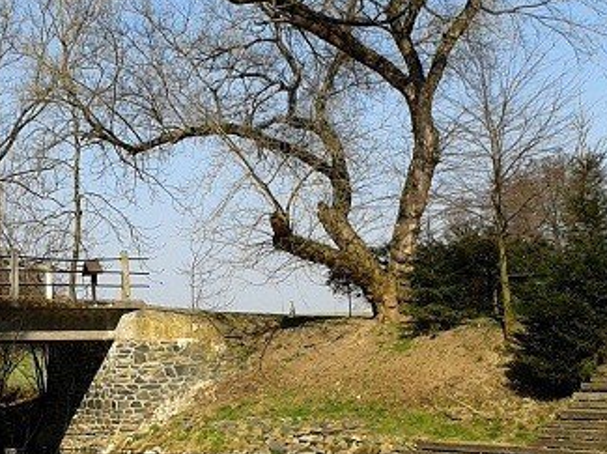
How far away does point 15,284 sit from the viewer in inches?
1006

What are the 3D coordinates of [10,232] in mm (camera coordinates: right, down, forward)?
(-8138, 169, 33099)

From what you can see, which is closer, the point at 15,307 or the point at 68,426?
the point at 15,307

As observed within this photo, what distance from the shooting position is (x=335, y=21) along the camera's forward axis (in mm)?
27121

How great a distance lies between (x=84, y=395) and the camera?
2940 centimetres

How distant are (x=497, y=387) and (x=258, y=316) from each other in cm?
772

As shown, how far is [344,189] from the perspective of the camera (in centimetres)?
2871

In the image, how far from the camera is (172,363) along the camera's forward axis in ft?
95.5

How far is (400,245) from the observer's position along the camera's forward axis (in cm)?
2947

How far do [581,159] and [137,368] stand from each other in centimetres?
1159

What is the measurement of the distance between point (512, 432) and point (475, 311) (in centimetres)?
532

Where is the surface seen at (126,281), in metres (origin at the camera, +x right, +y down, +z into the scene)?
(-4.34, 1.33, 29.54)

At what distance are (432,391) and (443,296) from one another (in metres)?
3.10

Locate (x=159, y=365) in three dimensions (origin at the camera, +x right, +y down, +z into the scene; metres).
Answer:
(-3.45, 3.32, 29.01)

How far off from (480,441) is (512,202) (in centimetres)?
869

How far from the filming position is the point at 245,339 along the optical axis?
99.7 ft

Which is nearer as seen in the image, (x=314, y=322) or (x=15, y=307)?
(x=15, y=307)

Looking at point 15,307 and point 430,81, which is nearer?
point 15,307

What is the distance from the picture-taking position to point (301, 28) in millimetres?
27652

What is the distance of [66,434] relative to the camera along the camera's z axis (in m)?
29.3

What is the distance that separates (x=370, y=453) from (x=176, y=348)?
280 inches
